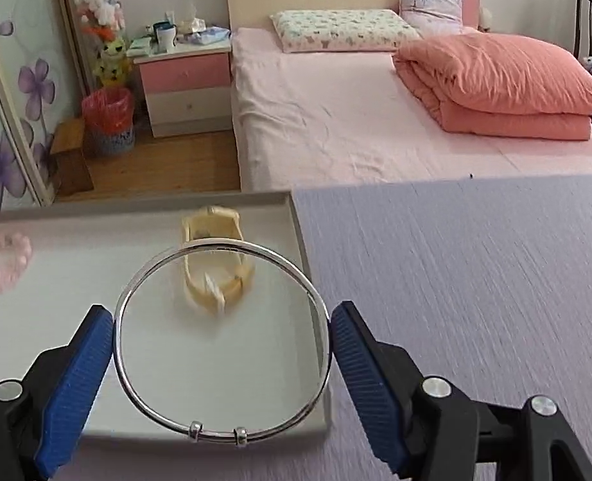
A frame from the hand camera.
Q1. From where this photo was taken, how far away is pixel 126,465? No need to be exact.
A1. 19 cm

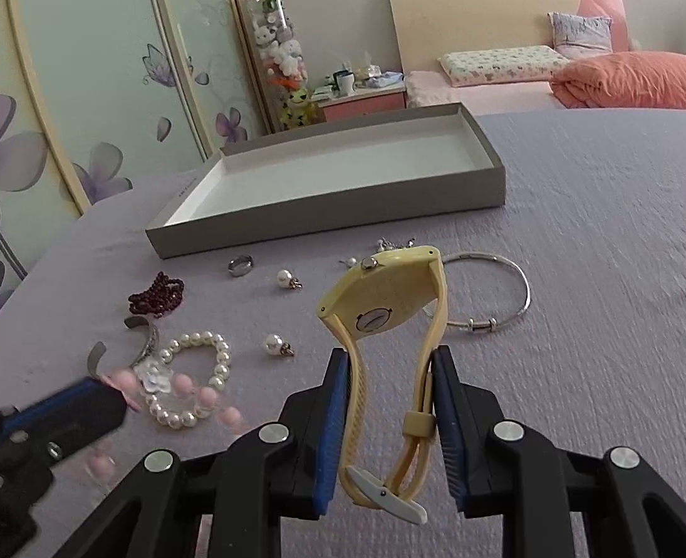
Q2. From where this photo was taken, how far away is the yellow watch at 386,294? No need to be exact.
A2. 13 cm

